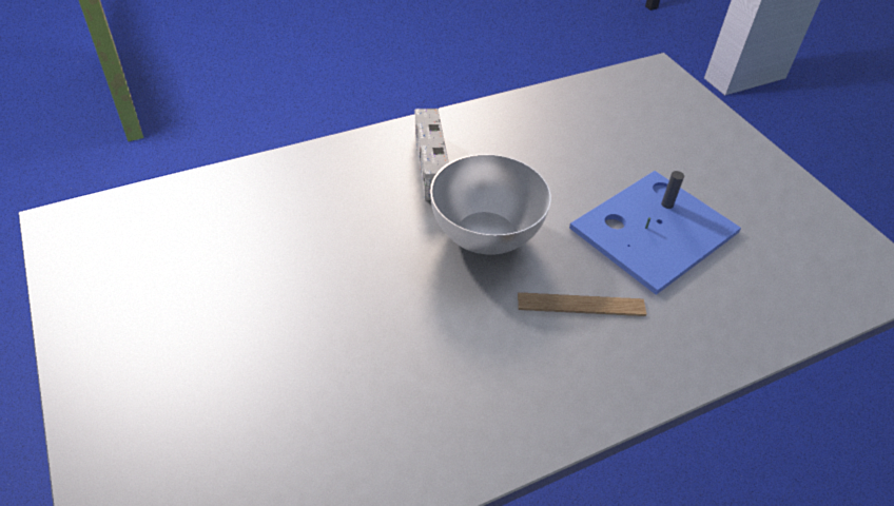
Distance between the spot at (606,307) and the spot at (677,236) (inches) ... 8
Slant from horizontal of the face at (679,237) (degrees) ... 0
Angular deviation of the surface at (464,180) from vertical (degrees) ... 24
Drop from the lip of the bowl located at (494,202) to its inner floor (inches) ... 3
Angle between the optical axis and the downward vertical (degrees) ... 43
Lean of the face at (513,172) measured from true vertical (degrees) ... 12
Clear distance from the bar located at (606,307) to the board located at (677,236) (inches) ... 1
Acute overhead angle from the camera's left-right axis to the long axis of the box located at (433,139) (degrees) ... 83
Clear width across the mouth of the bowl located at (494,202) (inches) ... 7
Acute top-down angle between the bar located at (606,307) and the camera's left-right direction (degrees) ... 2
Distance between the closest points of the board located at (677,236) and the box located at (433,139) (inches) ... 8
